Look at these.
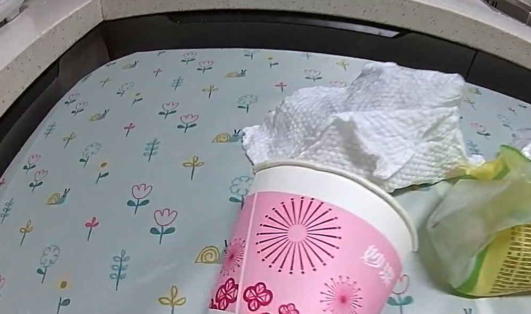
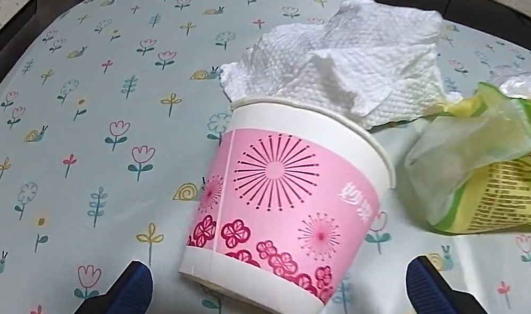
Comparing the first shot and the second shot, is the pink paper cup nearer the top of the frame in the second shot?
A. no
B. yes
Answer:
B
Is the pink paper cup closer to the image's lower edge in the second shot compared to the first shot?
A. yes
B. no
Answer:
B
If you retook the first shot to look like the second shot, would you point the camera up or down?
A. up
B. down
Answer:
B
